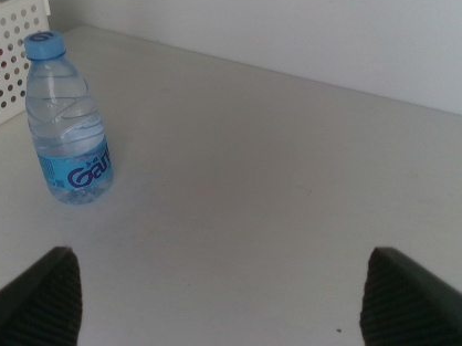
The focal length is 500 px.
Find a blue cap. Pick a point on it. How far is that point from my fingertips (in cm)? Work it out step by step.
Where the fingertips would meet: at (220, 284), depth ~ 11.9 cm
Blue cap: at (45, 48), depth ~ 40.0 cm
Ahead = object depth - fingertip depth = 40.0 - 11.9 = 28.1 cm
Right of the fingertips ~ -12.2 cm
Down from the fingertips ~ -11.3 cm
Distance = sqrt(ahead**2 + right**2 + down**2) = sqrt(28.1**2 + (-12.2)**2 + (-11.3)**2) = 32.7 cm
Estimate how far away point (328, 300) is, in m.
0.374
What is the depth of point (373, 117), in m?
0.590
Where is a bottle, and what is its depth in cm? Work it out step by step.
Location: (65, 121)
Edges: (40, 32), (87, 202)
Apparent size = sqrt((87 - 40)**2 + (202 - 32)**2) = 176 px
True size ~ 16.6 cm
Depth = focal length * true size / apparent size = 500 * 16.6 / 176 = 47.2 cm
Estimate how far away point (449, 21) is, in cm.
52.5
